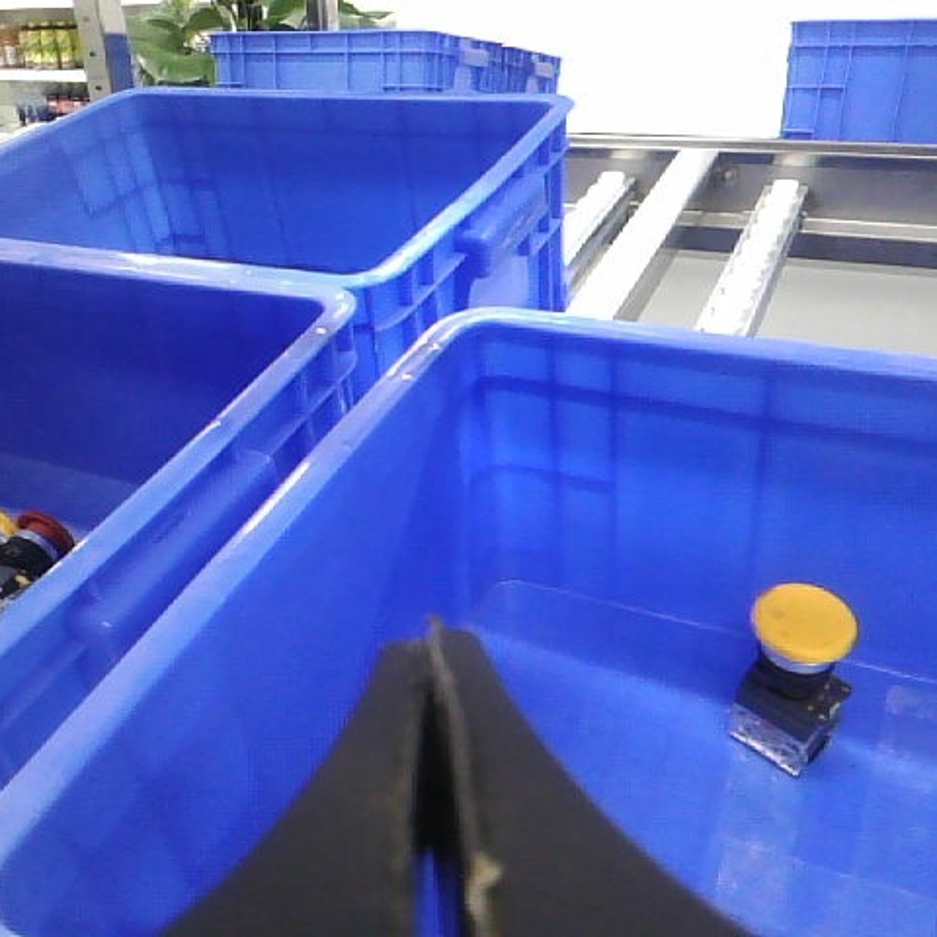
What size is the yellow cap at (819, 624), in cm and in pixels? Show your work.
True span ≈ 3.6 cm
Opposite edges: (754, 624), (857, 624)
Apparent span = 857 − 754 = 103 px
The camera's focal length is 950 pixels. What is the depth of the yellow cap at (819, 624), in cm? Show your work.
Depth = focal length × true span ÷ apparent span = 950 × 3.6 ÷ 103 = 33.2 cm
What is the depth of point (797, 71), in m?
0.933
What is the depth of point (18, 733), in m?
0.289
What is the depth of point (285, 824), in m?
0.076
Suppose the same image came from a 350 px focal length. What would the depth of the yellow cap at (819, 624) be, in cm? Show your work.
Depth = focal length × true span ÷ apparent span = 350 × 3.6 ÷ 103 = 12.2 cm
